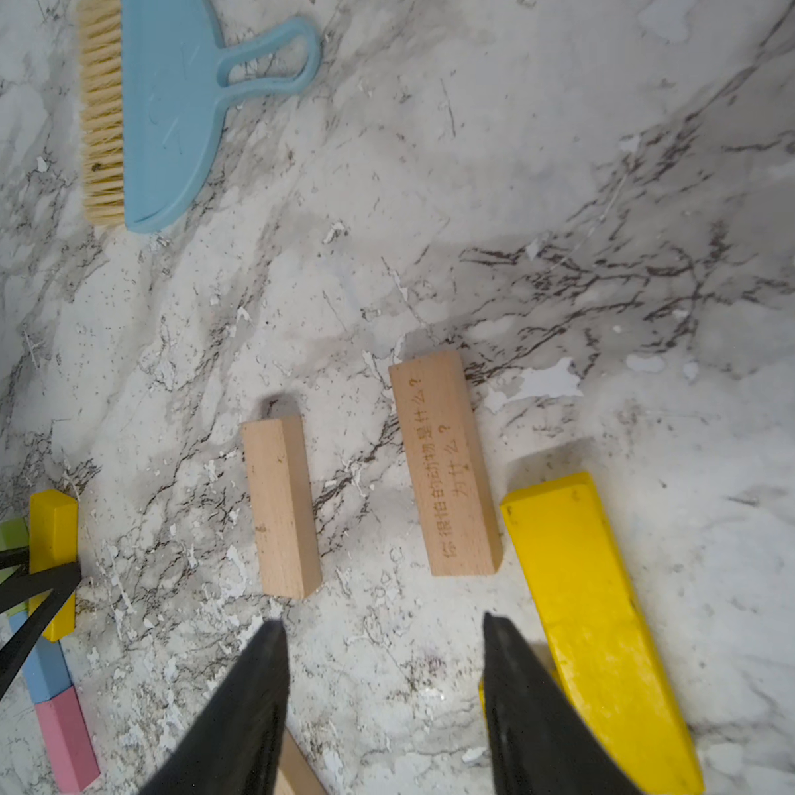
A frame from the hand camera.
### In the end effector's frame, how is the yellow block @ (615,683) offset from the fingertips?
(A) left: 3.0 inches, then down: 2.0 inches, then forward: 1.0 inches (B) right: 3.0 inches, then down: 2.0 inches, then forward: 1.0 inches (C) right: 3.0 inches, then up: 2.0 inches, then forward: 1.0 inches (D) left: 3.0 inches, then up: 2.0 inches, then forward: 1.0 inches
(B) right: 3.0 inches, then down: 2.0 inches, then forward: 1.0 inches

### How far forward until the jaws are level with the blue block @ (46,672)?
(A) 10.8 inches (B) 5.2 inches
(B) 5.2 inches

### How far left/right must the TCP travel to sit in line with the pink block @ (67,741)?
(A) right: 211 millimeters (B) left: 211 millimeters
(B) left: 211 millimeters

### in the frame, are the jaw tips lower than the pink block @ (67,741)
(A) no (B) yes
(A) no

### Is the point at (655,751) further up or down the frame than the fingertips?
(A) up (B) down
(B) down

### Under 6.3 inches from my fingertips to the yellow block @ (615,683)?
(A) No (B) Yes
(B) Yes

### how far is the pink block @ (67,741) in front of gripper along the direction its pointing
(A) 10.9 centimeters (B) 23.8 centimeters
(A) 10.9 centimeters

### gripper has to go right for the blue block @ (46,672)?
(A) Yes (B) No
(B) No

